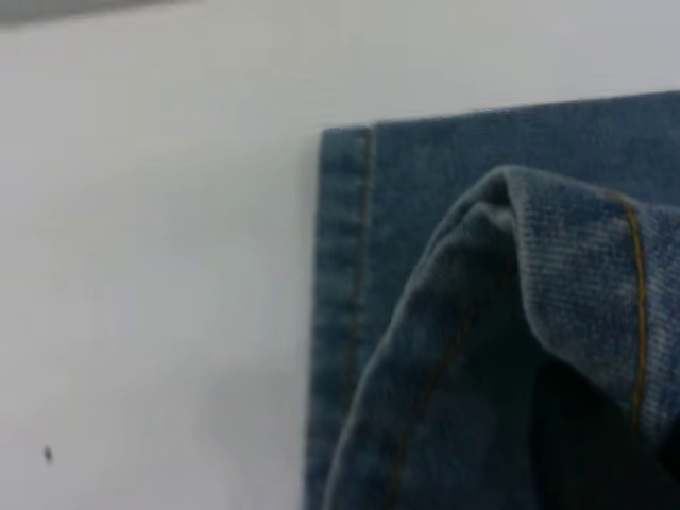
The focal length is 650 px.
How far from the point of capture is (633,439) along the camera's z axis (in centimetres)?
9.7

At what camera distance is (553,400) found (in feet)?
0.366

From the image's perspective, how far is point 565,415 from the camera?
0.344ft

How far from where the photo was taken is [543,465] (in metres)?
0.119

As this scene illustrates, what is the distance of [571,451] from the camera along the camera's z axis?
9.5 cm

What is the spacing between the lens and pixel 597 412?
105 millimetres
